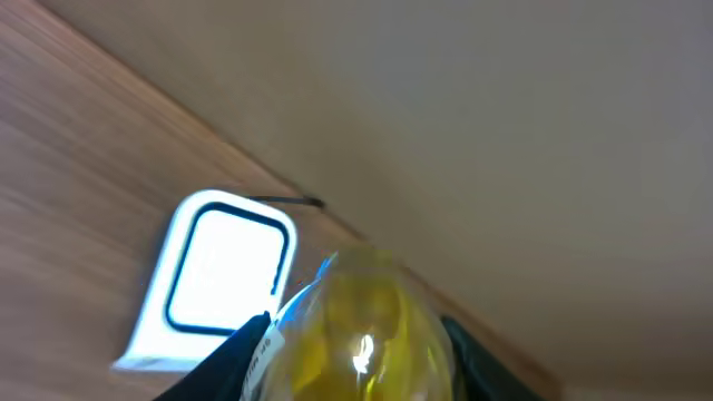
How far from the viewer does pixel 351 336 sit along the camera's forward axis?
6.8 cm

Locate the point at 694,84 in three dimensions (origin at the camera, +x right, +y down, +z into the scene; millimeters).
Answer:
(195, -66, 205)

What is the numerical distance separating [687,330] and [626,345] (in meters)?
0.087

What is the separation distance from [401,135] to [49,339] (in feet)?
0.919

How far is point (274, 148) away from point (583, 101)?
0.253 metres

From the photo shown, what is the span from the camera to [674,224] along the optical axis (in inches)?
11.50

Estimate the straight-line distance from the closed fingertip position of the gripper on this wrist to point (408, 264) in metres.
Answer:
0.380

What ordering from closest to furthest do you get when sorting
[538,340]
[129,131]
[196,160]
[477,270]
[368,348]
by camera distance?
1. [368,348]
2. [129,131]
3. [196,160]
4. [477,270]
5. [538,340]

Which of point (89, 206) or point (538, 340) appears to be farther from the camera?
point (538, 340)

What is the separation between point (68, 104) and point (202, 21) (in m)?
0.124

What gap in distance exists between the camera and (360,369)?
0.064 m

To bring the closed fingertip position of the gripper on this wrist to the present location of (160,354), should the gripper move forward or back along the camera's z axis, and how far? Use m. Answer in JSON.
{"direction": "forward", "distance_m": 0.123}

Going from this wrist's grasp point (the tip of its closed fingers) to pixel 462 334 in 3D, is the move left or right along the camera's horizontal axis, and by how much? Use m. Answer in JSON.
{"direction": "right", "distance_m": 0.024}

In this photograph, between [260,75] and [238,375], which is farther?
[260,75]

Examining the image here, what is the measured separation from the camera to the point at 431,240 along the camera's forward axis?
15.96 inches

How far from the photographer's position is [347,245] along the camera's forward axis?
0.429m

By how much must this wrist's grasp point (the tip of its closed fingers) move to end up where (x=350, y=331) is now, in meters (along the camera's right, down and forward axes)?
(0.000, -0.010, -0.026)

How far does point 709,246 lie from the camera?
0.301 metres

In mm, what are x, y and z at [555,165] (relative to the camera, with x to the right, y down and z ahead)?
(156, -26, 277)

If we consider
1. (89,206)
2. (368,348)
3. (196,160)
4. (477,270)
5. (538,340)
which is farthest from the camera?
(538,340)

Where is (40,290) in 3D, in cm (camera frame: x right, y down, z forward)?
(-20.3, 5.9, 23.2)

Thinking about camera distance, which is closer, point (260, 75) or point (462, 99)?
point (462, 99)

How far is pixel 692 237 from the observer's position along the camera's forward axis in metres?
0.298

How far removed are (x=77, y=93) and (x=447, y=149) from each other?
11.67 inches

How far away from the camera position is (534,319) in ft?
1.633

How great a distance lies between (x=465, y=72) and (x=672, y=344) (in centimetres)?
47.8

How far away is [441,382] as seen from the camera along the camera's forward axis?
6.8 centimetres
